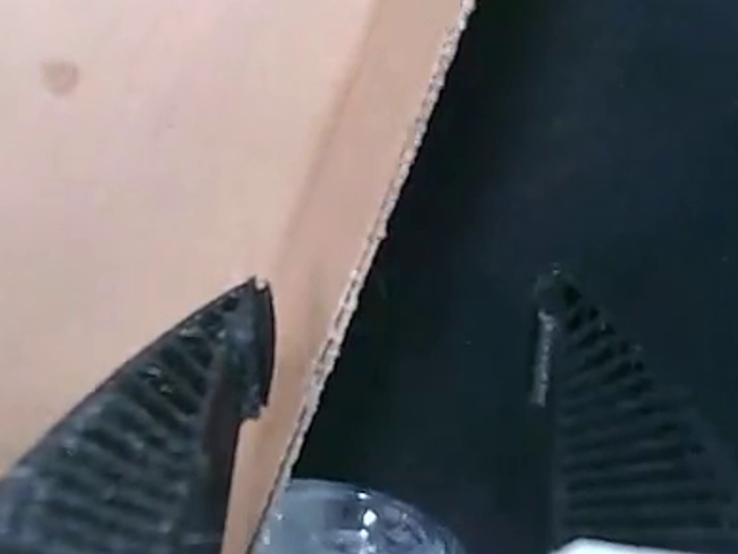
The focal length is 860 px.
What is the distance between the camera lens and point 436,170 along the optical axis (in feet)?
0.56

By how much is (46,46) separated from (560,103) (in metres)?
0.10

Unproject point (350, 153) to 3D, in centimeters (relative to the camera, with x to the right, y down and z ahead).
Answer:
(-0.3, -2.0, 14.0)

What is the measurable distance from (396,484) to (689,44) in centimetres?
10.8

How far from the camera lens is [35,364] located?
0.16 m

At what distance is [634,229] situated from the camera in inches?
7.08

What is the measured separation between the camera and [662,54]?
0.18 m

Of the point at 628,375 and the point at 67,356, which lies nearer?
the point at 628,375

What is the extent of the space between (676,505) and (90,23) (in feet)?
0.41

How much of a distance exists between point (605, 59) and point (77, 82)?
0.343 ft

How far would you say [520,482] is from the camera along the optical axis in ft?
0.60

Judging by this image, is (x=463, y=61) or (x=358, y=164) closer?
(x=358, y=164)

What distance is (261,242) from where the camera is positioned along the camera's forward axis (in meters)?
0.17

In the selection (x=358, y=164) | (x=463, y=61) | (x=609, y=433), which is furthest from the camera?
(x=463, y=61)

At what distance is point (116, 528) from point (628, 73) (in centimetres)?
13.4

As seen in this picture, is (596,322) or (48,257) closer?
(596,322)

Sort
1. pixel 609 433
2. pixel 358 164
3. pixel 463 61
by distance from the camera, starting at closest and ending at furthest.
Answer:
pixel 609 433, pixel 358 164, pixel 463 61

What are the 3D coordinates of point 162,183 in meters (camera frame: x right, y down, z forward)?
(-0.039, -0.018, 0.161)

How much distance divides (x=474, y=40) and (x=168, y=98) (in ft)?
0.20

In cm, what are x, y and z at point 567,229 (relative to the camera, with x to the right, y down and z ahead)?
(4.1, -1.0, 17.7)

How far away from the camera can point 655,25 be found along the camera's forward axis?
0.17 metres

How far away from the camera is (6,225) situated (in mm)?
158

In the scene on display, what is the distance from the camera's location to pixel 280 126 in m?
0.16
